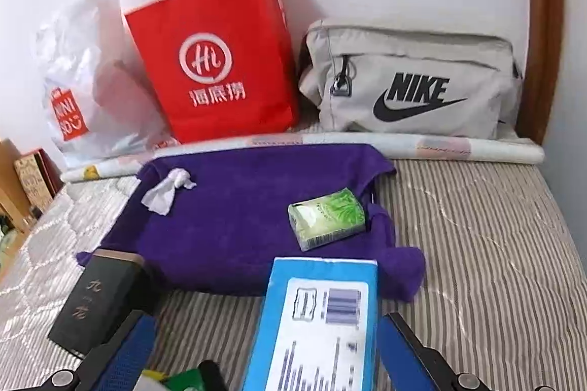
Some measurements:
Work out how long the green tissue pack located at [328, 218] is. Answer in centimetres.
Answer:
8
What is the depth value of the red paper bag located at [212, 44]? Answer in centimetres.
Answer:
40
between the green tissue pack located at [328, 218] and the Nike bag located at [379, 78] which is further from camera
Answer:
Nike bag
